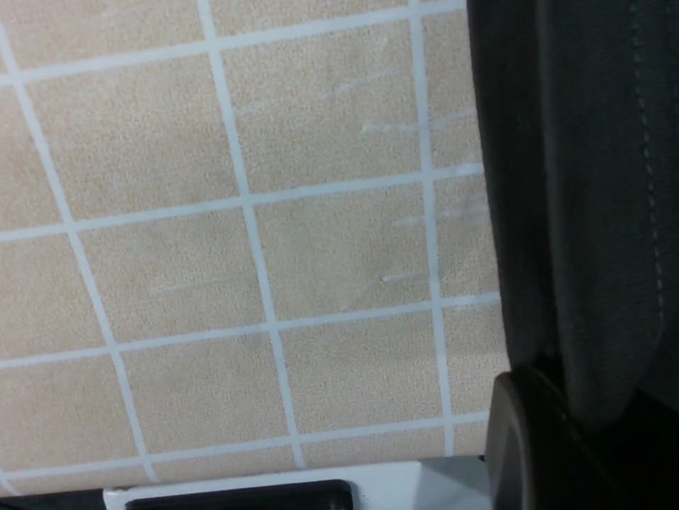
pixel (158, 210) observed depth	17.0 cm
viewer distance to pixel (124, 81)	15.5 cm
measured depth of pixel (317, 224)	17.4 cm
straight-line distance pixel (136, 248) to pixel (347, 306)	6.2 cm
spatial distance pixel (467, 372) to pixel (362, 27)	10.6 cm
